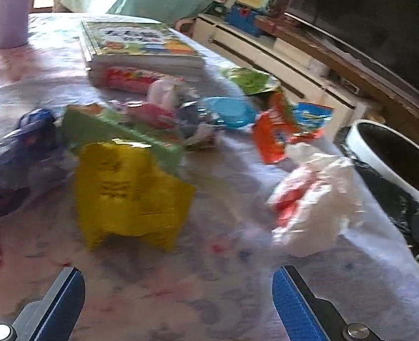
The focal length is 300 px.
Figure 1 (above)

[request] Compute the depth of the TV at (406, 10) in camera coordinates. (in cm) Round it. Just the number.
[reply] 106
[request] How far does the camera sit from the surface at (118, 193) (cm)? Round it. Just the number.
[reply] 18
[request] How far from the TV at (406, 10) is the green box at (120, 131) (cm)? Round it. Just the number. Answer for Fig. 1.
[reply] 147
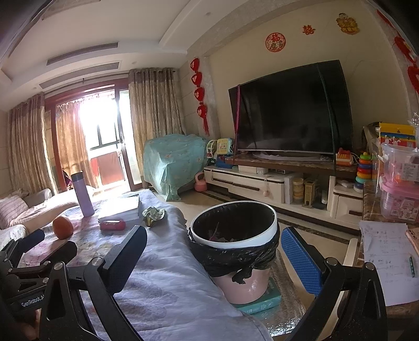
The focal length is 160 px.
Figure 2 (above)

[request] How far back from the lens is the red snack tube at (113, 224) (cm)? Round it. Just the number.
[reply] 41
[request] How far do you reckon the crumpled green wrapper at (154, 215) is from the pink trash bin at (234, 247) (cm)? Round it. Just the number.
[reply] 26
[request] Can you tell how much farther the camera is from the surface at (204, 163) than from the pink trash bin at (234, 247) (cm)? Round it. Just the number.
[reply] 181
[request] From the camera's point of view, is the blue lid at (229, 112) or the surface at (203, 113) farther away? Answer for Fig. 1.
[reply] blue lid at (229, 112)
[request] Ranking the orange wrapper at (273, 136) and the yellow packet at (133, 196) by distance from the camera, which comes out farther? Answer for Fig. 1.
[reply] orange wrapper
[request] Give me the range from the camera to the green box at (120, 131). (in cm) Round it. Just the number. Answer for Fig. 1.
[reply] 22
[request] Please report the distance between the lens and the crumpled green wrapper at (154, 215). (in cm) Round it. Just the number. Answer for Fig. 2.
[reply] 43
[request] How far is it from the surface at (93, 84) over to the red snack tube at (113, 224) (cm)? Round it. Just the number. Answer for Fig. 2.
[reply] 288
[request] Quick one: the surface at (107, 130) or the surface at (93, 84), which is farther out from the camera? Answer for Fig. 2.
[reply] surface at (107, 130)
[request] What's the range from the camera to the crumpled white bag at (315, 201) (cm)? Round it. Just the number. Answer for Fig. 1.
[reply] 23
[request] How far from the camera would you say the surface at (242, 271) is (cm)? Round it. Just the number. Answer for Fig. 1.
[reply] 22
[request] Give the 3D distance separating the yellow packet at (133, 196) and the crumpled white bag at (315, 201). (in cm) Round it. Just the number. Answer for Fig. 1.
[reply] 14
